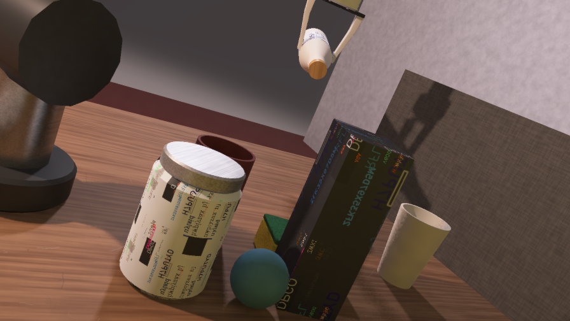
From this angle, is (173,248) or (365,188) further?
(365,188)

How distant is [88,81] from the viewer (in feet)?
1.542

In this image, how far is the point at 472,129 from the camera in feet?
3.297

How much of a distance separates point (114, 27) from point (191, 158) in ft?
0.513

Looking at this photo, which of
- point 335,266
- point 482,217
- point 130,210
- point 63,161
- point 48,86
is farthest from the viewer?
point 482,217

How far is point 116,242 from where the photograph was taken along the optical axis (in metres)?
0.487

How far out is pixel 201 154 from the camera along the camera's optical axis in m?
0.442

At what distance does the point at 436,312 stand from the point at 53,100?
0.512m

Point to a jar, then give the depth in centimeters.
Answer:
(182, 221), 40.5 centimeters

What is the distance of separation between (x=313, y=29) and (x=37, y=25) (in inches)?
25.83

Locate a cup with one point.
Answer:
(411,244)

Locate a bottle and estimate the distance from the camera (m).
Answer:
(315, 53), 0.845 m

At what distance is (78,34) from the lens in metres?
0.439

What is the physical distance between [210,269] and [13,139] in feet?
0.727

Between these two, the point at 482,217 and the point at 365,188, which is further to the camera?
the point at 482,217

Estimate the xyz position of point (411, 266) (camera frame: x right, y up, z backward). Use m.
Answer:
(0.167, -0.140, -0.648)

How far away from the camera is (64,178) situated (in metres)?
0.497

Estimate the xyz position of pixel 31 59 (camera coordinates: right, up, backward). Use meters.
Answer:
(-0.214, 0.085, -0.415)

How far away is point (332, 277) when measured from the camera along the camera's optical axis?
48.9 cm

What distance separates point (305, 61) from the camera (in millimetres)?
861

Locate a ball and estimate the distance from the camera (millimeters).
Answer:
(259, 278), 448 millimeters
